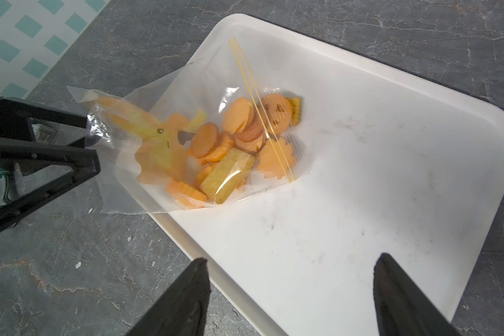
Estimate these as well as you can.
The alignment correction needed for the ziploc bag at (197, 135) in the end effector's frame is 104 mm to the left and 34 mm down.
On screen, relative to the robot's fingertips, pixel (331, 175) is higher.
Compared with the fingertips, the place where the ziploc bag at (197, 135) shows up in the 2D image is higher.
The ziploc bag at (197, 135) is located 214 mm from the end effector's fingertips.
